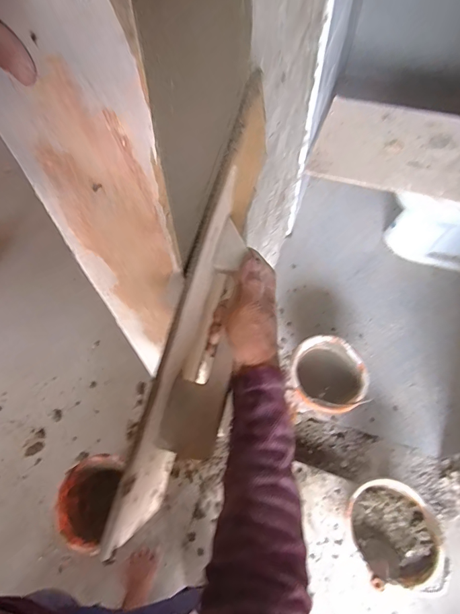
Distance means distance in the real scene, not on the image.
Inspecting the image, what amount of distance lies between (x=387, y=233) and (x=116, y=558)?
1.56 m

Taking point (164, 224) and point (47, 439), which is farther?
point (47, 439)

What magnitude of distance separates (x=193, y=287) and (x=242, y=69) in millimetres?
220

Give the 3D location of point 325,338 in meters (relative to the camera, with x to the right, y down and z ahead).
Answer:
(0.325, 0.108, 1.271)

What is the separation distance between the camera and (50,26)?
0.679 feet

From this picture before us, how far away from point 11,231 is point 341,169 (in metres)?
1.47

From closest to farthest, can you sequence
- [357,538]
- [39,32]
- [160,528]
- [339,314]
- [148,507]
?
[39,32] < [148,507] < [357,538] < [160,528] < [339,314]

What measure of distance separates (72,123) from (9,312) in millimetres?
1444

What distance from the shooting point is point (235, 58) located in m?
0.35

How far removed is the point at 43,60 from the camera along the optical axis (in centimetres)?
22.2

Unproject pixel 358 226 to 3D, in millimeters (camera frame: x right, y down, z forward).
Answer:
(590, -370, 1727)

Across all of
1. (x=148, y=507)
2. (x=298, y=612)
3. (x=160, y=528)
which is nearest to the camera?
(x=298, y=612)

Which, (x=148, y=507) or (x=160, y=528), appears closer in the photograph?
(x=148, y=507)

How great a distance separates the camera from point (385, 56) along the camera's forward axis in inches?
82.73

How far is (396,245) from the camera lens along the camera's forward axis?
161.7 centimetres

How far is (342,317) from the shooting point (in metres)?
1.43

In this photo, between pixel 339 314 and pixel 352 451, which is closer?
pixel 352 451

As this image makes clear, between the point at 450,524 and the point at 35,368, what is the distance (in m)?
1.46

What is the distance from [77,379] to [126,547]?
1.877ft

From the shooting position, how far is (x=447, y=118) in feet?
4.57

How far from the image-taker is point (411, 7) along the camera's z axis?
1909 mm

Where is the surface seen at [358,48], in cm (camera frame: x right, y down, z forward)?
(72.9, -147.2, 213.4)

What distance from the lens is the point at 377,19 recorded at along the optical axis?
202.4 centimetres
